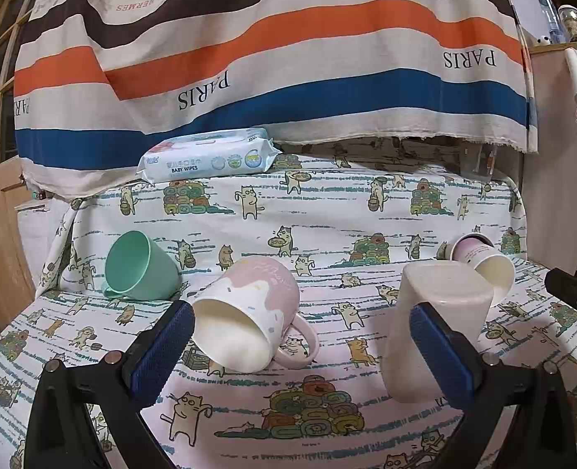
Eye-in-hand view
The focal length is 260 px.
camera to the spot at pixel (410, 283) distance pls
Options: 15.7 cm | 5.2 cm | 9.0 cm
15.7 cm
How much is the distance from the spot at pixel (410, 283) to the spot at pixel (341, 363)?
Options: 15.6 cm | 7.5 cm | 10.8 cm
10.8 cm
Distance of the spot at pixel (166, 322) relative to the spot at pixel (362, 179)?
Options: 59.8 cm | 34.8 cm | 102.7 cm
34.8 cm
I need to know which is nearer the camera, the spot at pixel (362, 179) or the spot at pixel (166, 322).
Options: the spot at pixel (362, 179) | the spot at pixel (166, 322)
the spot at pixel (166, 322)
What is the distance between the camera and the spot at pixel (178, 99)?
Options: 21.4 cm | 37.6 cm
37.6 cm
